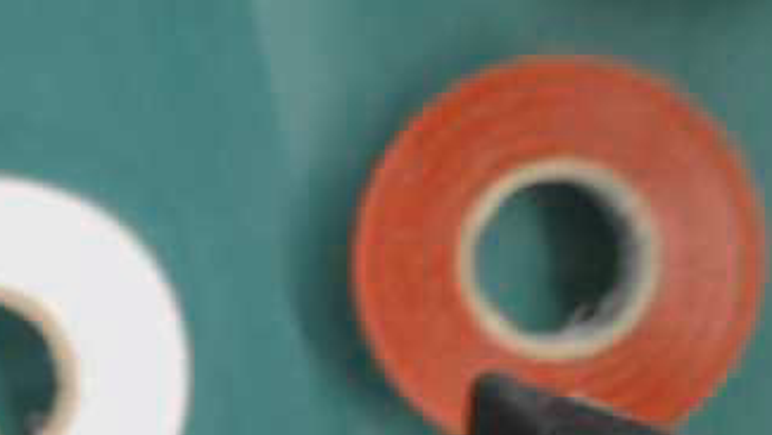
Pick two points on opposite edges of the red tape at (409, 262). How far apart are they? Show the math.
Real span ~ 7.7 cm
Edge pixels: (351, 252), (766, 233)
Span in the image = sqrt((766 - 351)**2 + (252 - 233)**2) = 415 px
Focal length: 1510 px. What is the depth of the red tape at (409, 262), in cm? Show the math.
Distance from the camera = focal length * real span / span in the image = 1510 * 7.7 / 415 = 28.0 cm
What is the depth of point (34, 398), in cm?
30.3
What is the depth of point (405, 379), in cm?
28.4
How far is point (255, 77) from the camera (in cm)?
29.7
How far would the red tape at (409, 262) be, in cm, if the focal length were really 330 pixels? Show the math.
Distance from the camera = focal length * real span / span in the image = 330 * 7.7 / 415 = 6.1 cm
